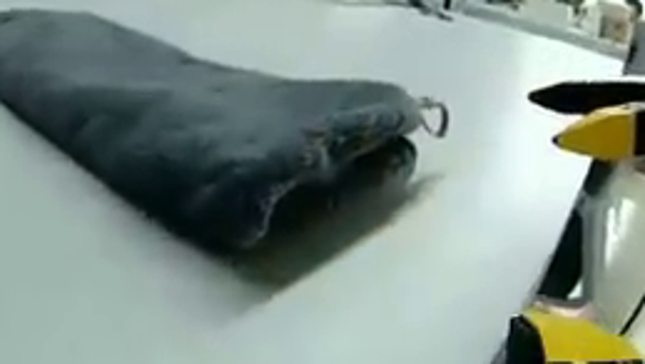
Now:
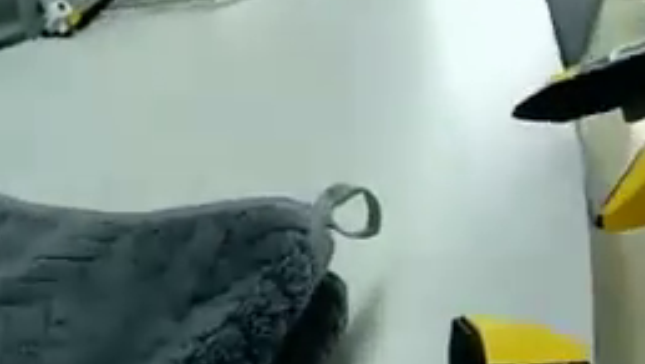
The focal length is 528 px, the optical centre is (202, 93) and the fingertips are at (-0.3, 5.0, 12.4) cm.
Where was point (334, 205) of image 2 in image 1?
[424, 106]
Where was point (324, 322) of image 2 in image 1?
[394, 158]
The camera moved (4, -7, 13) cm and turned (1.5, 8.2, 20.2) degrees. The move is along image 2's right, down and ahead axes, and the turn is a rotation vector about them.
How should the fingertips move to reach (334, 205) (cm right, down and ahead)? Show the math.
In image 1: (424, 106)
Lens distortion: too large to triangulate
Estimated depth ≈ 19.8 cm
Right of the camera ≈ 5.1 cm
Down from the camera ≈ 4.4 cm
From the fingertips = (right, down, depth) - fingertips = (5.1, 4.4, 19.8) - (-0.3, 5.0, 12.4) = (5.4, -0.6, 7.4) cm
If I closed now, would that point be between the fingertips? no
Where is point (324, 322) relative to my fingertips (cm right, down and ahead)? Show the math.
In image 1: (394, 158)
Lens distortion: too large to triangulate
Estimated depth ≈ 17.4 cm
Right of the camera ≈ 4.4 cm
Down from the camera ≈ 8.3 cm
From the fingertips = (right, down, depth) - fingertips = (4.4, 8.3, 17.4) - (-0.3, 5.0, 12.4) = (4.7, 3.3, 5.0) cm
If I closed now, would that point be between the fingertips? no
